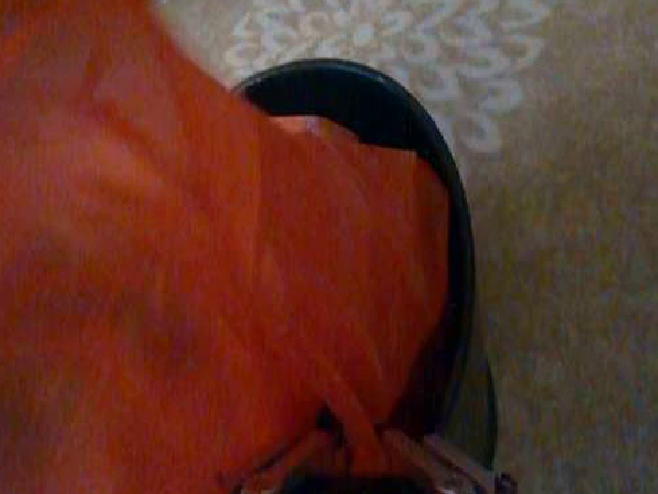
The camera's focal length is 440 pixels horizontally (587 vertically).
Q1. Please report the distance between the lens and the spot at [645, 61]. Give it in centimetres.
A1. 45.8 centimetres

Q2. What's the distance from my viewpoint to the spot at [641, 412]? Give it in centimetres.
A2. 36.1 centimetres

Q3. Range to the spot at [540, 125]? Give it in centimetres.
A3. 47.6 centimetres

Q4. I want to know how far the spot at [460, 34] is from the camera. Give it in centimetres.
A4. 54.9 centimetres

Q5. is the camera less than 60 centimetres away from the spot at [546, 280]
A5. Yes

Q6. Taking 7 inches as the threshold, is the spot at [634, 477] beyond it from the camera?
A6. Yes

